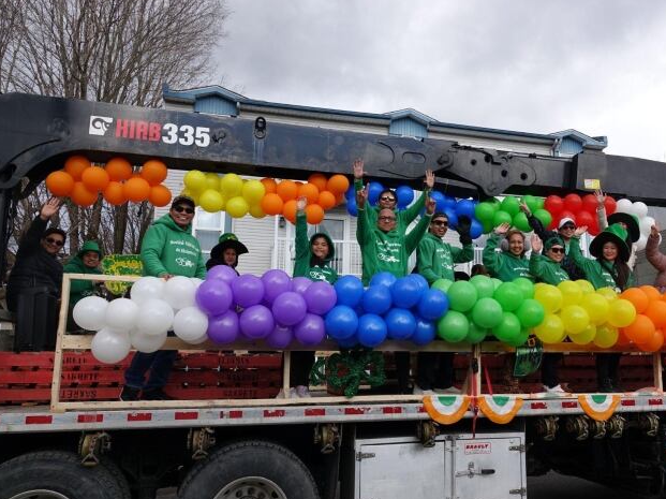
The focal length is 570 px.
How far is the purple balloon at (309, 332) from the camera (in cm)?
412.1
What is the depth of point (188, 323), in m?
3.88
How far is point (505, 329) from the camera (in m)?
4.53
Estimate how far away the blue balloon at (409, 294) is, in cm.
434.8
